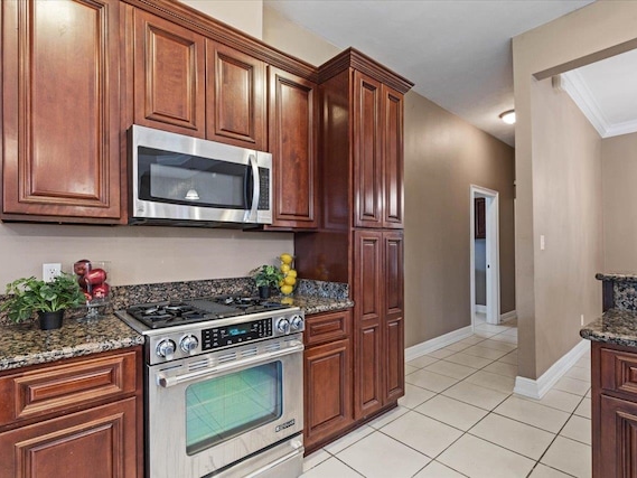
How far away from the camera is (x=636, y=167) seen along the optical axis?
5270 millimetres

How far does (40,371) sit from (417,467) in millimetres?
1951

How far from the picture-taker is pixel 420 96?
4155 millimetres

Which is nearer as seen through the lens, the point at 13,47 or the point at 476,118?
the point at 13,47

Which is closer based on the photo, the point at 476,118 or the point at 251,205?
the point at 251,205

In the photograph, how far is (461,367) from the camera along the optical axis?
3.68 m

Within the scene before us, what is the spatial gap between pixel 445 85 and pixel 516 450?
11.5ft

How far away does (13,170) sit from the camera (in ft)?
4.81

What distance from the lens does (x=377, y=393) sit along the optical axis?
8.37 ft

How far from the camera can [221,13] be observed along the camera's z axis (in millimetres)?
2284

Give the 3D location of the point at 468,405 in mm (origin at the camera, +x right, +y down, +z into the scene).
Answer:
(1201, 1336, 2813)

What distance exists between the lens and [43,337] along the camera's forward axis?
1.42 meters

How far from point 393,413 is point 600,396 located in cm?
153

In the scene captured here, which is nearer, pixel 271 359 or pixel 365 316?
pixel 271 359

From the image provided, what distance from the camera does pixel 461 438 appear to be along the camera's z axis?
7.68 ft

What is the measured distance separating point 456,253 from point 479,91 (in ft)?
6.59

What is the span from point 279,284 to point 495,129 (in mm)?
4541

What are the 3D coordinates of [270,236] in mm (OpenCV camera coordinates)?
(-374, -17, 2710)

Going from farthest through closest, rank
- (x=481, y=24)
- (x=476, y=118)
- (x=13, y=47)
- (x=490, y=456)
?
(x=476, y=118)
(x=481, y=24)
(x=490, y=456)
(x=13, y=47)

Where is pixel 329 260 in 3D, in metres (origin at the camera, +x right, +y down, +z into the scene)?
(0.08, 0.15, 2.49)

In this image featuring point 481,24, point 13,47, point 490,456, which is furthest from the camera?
point 481,24

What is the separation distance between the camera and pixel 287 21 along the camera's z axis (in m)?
2.85

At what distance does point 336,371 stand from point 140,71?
206 centimetres
